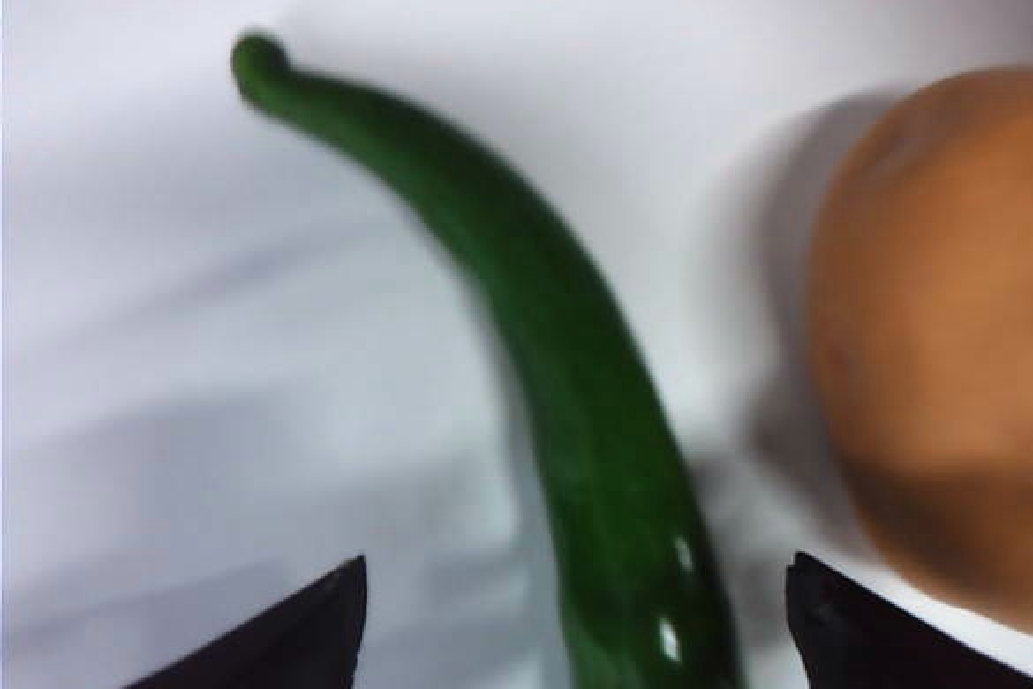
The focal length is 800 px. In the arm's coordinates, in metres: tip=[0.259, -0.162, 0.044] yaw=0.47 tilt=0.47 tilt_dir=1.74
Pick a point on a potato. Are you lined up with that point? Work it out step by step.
Potato: pixel (980, 341)
Where the gripper would land: (577, 583)
Gap right in the image ≈ 0.052 m
Gap up in the image ≈ 0.035 m
Image right, in the arm's axes = (cos(yaw), sin(yaw)) = (cos(0.47), sin(0.47)) = (0.892, 0.453)
Image up, in the arm's axes = (-sin(yaw), cos(yaw)) = (-0.453, 0.892)
Move = gap right * image right + gap up * image up = 0.052 * (0.892, 0.453) + 0.035 * (-0.453, 0.892) = (0.031, 0.055) m
New position = tip + move = (0.259, -0.162) + (0.031, 0.055) = (0.290, -0.107) m
Length of the move = sqrt(0.031^2 + 0.055^2) = 0.063 m
Lined up (within 0.02 m)? 0.063 >= 0.02, so no
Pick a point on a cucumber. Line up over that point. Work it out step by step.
Cucumber: pixel (601, 509)
Where the gripper would land: (577, 583)
Gap right in the image ≈ 0.003 m
Gap up in the image ≈ 0.013 m
Image right, in the arm's axes = (cos(yaw), sin(yaw)) = (cos(0.47), sin(0.47)) = (0.892, 0.453)
Image up, in the arm's axes = (-sin(yaw), cos(yaw)) = (-0.453, 0.892)
Move = gap right * image right + gap up * image up = 0.003 * (0.892, 0.453) + 0.013 * (-0.453, 0.892) = (-0.003, 0.013) m
New position = tip + move = (0.259, -0.162) + (-0.003, 0.013) = (0.256, -0.149) m
Length of the move = sqrt((-0.003)^2 + 0.013^2) = 0.013 m
Lined up before moving (within 0.02 m)? 0.013 < 0.02, so yes
